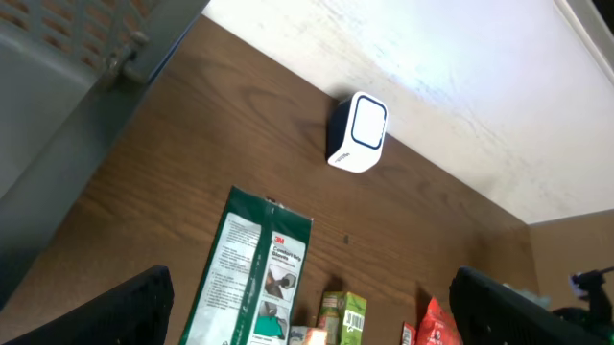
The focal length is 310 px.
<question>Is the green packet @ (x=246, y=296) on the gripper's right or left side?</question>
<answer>Left.</answer>
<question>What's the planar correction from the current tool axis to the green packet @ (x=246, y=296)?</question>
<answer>Left 0.079 m, down 0.238 m.</answer>
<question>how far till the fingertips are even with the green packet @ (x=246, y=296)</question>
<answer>Around 0.210 m.</answer>
